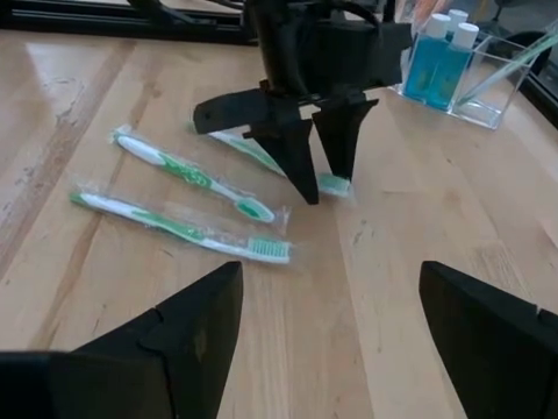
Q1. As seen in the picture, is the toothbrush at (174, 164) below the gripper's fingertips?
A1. No.

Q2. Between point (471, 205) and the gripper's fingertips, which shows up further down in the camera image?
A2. In the camera image, the gripper's fingertips appear further down.

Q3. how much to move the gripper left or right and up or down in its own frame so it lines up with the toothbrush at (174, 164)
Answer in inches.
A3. The gripper should go 4.6 in to the left and 0.9 in down.

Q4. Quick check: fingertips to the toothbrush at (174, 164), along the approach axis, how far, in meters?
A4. About 0.226 m, forward only.

